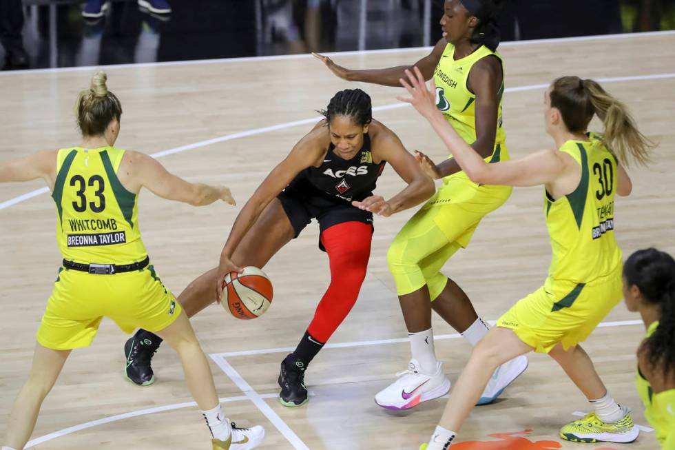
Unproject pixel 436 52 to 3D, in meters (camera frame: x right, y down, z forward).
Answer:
(0.57, -1.00, 11.98)

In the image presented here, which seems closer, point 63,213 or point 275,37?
point 63,213

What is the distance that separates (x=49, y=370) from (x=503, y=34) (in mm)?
17967

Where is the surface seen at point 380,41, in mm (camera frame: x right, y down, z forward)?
(538, -2296, 25906)

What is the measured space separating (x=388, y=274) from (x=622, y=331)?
7.76 feet

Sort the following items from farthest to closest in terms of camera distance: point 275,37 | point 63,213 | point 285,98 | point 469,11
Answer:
point 275,37 > point 285,98 > point 469,11 > point 63,213

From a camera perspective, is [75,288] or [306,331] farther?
[306,331]

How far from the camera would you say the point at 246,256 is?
37.8 ft

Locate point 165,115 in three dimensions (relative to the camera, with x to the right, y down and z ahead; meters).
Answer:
(-1.69, -1.08, 20.41)

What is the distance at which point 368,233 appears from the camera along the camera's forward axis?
11.2 metres

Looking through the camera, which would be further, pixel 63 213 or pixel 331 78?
pixel 331 78

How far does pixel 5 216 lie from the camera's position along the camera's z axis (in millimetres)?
16000

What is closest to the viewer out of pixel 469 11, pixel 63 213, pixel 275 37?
pixel 63 213

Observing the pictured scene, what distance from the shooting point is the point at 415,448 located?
33.2 ft

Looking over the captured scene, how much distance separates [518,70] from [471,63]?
1239 cm

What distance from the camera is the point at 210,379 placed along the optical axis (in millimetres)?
9492

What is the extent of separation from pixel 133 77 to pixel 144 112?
7.69ft

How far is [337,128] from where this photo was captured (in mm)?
10250

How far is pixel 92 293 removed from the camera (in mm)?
8984

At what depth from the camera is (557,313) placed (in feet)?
30.3

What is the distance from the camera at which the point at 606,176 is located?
9180mm

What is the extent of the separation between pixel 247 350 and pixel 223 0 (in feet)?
61.2

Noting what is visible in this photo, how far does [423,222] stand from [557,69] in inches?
491
